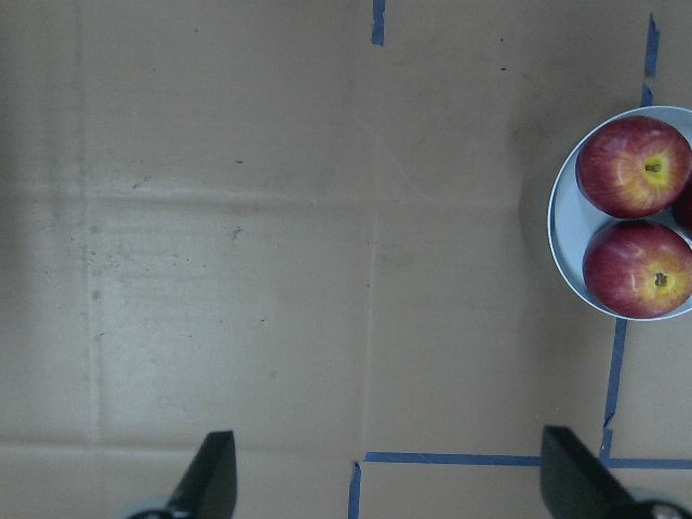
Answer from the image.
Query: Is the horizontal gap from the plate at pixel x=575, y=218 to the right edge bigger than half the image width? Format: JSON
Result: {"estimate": "no"}
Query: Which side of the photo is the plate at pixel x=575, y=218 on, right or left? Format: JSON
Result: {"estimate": "right"}
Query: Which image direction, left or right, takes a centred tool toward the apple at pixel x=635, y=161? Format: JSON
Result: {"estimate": "right"}
